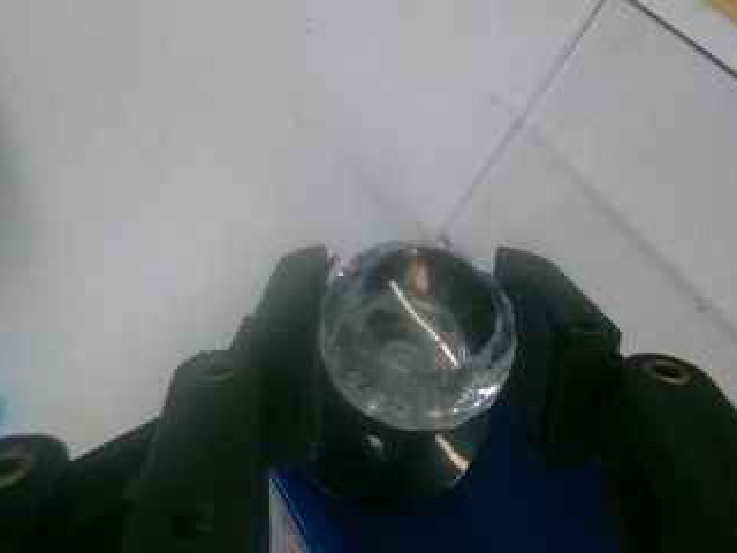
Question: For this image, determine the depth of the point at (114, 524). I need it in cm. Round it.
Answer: ~6 cm

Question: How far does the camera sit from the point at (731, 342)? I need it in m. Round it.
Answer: ~0.17 m

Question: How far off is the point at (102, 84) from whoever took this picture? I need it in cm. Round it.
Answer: ~21 cm

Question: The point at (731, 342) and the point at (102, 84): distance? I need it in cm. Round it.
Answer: ~27 cm

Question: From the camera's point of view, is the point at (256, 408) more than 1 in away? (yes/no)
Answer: yes

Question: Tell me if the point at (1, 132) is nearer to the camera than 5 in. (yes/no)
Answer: no

